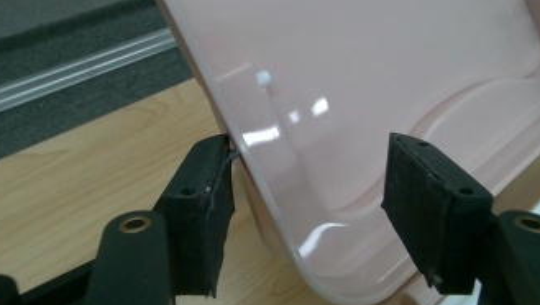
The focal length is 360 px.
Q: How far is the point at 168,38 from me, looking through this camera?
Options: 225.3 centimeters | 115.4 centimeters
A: 115.4 centimeters
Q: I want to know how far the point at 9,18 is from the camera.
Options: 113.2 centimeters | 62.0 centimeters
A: 113.2 centimeters
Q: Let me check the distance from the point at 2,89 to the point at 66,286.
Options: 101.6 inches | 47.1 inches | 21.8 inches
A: 47.1 inches
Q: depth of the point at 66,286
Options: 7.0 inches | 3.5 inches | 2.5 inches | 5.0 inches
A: 2.5 inches
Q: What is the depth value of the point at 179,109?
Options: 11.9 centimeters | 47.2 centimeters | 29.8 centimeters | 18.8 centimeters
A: 29.8 centimeters
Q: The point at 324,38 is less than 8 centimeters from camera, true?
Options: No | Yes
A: No
